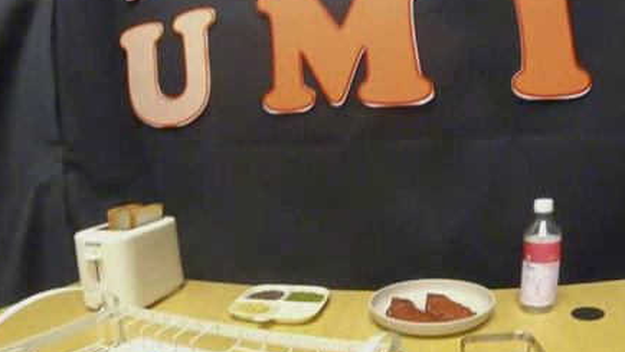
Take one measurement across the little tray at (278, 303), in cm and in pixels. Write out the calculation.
Physical size ≈ 15.5 cm
Edges: (231, 304), (327, 304)
Apparent size = 327 - 231 = 96 px
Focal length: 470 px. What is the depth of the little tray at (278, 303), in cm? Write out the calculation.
Depth = focal length × physical size / apparent size = 470 × 15.5 / 96 = 75.9 cm
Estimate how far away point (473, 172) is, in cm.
80.1
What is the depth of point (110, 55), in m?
1.19
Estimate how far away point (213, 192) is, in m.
1.05
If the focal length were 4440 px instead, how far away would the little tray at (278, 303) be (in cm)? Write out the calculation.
Depth = focal length × physical size / apparent size = 4440 × 15.5 / 96 = 716.9 cm
